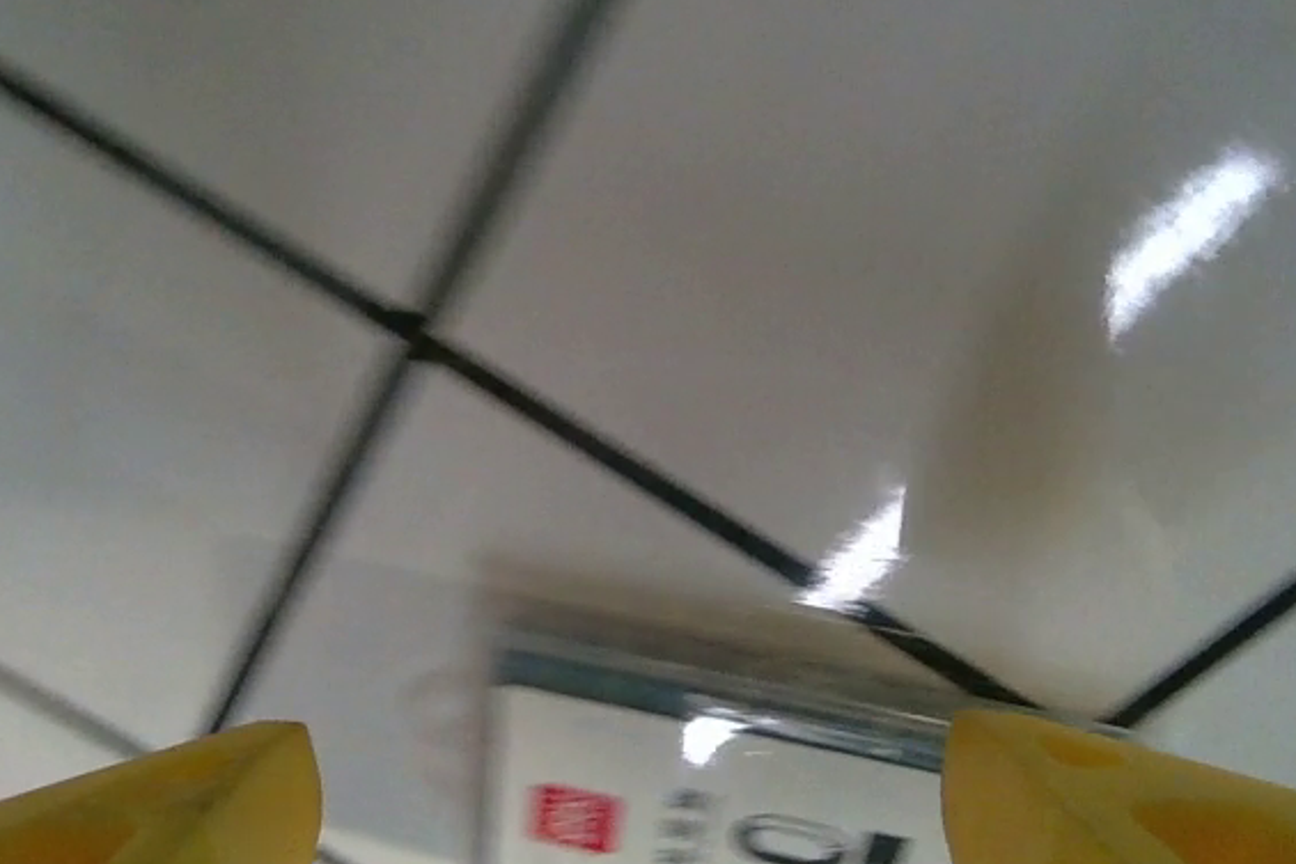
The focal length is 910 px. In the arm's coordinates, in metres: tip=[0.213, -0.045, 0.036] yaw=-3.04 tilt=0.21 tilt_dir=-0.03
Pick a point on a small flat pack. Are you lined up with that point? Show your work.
Small flat pack: pixel (709, 835)
Where the gripper would land: (667, 601)
Error right in the image ~ 0.008 m
Error up in the image ~ -0.032 m
Image right, in the arm's axes = (cos(yaw), sin(yaw)) = (cos(-3.04), sin(-3.04)) = (-0.995, -0.101)
Image up, in the arm's axes = (-sin(yaw), cos(yaw)) = (0.101, -0.995)
Move = error right * image right + error up * image up = 0.008 * (-0.995, -0.101) + (-0.032) * (0.101, -0.995) = (-0.011, 0.031) m
New position = tip + move = (0.213, -0.045) + (-0.011, 0.031) = (0.202, -0.014) m
Distance to move = sqrt((-0.011)**2 + 0.031**2) = 0.033 m
Lined up (within 0.02 m)? 0.033 >= 0.02, so no
